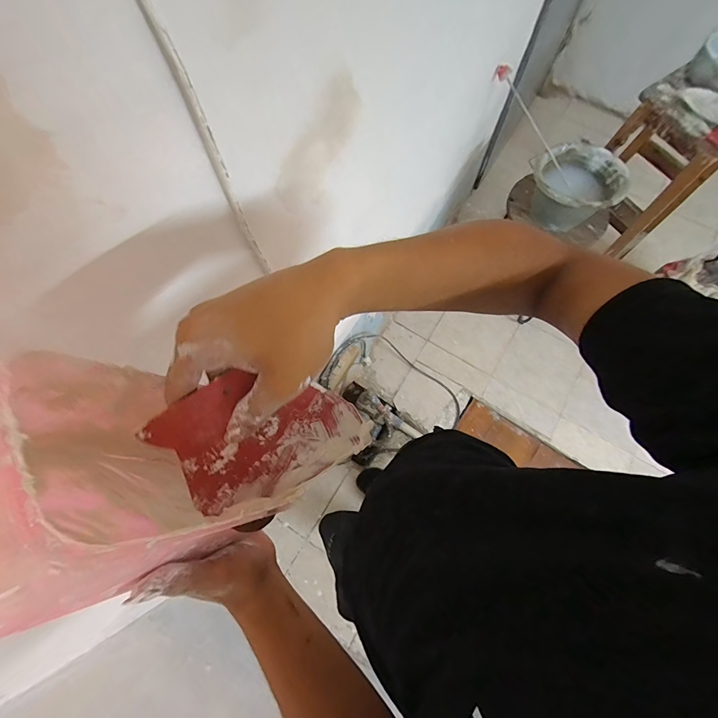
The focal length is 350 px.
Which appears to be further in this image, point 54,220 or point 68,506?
point 54,220

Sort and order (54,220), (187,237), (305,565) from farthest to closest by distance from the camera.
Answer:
(305,565) → (187,237) → (54,220)

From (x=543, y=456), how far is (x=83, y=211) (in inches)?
56.10

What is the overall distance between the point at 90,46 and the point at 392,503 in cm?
54.4

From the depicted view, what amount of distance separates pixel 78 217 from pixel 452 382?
1.262 metres

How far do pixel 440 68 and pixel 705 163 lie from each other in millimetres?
890

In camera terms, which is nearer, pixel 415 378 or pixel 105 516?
pixel 105 516

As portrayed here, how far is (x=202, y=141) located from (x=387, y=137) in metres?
1.603

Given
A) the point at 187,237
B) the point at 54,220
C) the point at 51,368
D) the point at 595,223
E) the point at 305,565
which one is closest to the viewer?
the point at 51,368

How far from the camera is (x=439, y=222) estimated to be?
139.5 centimetres

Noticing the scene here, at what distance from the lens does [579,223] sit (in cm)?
102.3

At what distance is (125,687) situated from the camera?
0.589m

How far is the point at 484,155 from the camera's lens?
1.410 metres

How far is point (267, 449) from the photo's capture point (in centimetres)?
23.8

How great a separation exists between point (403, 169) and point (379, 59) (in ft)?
1.393

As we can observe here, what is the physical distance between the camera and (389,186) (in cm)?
177.6

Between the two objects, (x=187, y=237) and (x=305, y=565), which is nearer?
(x=187, y=237)

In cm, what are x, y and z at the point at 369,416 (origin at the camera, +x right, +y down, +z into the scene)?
(3.9, 21.4, 132.2)

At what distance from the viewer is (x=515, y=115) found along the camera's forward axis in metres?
1.227

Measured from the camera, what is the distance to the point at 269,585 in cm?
26.5

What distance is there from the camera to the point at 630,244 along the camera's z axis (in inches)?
51.88

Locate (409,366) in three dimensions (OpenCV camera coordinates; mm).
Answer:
(199, 28, 1371)

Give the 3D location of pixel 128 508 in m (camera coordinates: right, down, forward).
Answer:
(-0.150, 0.098, 0.229)
